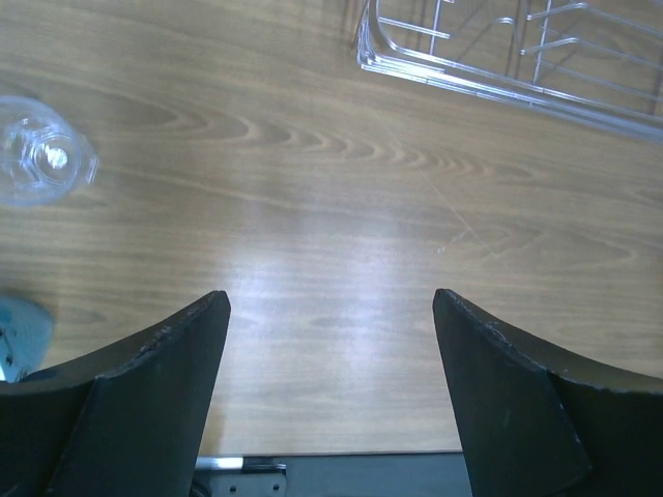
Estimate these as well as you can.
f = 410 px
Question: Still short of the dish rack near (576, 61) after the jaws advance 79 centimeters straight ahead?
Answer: no

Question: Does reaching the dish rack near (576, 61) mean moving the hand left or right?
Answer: Hmm, right.

